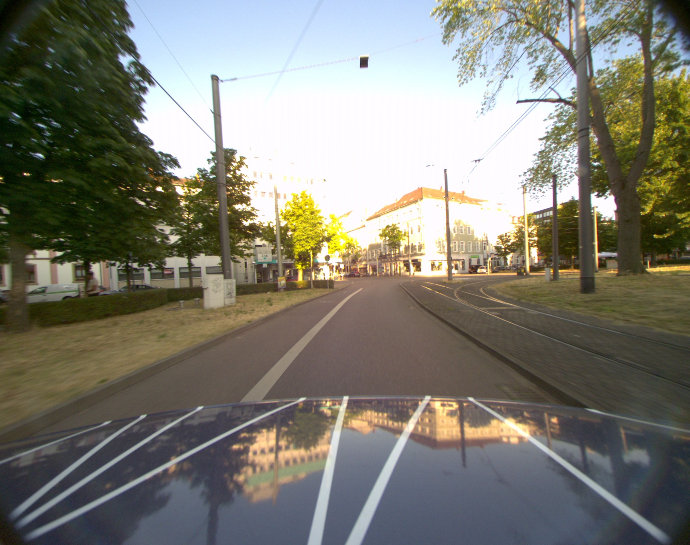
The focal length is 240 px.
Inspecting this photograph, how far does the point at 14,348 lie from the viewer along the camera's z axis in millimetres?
5426

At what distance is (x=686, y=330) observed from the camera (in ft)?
16.7

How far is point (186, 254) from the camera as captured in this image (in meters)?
18.2

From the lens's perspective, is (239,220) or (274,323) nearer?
(274,323)

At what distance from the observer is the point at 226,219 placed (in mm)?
11784

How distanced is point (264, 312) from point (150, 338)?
404 centimetres

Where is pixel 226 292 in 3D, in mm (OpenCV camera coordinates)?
(-5299, 782, 10759)

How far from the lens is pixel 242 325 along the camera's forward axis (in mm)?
7426

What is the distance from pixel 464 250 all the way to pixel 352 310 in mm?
57373

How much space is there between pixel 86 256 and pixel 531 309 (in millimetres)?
22810

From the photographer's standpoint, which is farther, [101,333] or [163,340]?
[101,333]

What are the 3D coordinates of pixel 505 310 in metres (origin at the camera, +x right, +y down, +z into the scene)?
(5.71, 1.28, 8.69)

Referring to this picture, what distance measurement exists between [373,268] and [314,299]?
200ft

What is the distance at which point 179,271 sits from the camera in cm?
3296

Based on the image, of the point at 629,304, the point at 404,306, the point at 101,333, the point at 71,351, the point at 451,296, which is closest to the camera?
the point at 71,351

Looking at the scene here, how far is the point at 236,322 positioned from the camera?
7.87m

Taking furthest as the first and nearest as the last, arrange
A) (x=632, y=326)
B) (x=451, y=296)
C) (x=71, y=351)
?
(x=451, y=296)
(x=632, y=326)
(x=71, y=351)

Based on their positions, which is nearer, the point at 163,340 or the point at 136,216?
the point at 163,340

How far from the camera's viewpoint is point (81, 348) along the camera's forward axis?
202 inches

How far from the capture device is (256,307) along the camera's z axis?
427 inches

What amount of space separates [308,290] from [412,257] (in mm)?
42075

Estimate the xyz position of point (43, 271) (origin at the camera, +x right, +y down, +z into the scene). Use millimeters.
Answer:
(-33762, -387, 27025)

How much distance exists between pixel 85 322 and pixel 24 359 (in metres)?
4.23
